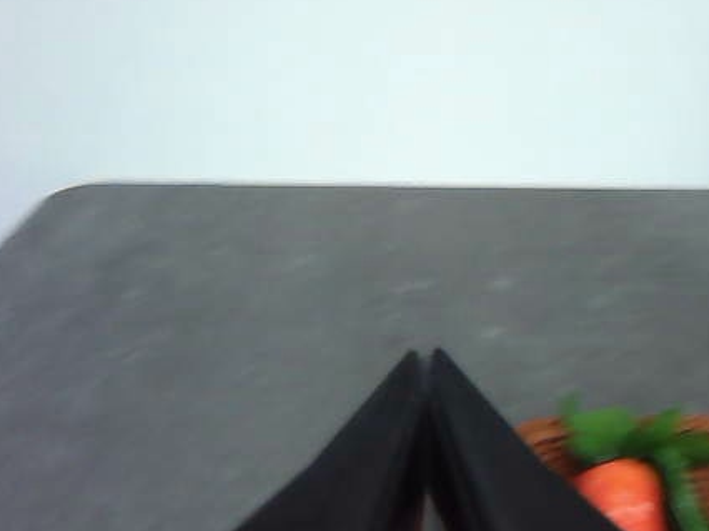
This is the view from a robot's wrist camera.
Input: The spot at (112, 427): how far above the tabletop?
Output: 0.000 m
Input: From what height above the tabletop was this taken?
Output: 0.353 m
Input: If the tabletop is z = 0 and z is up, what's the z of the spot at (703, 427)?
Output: 0.066 m
